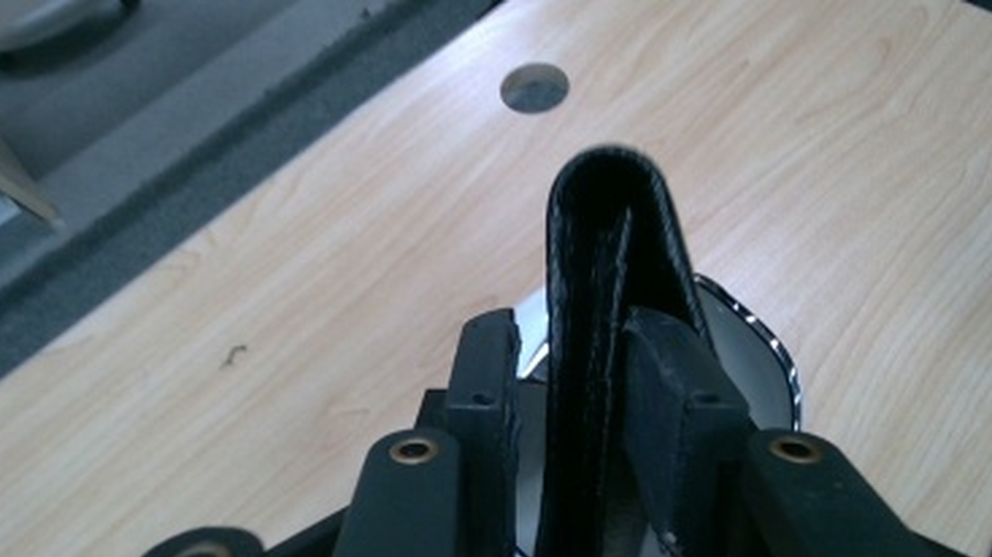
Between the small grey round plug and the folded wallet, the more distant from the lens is the small grey round plug.
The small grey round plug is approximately 4.8 centimetres in width.
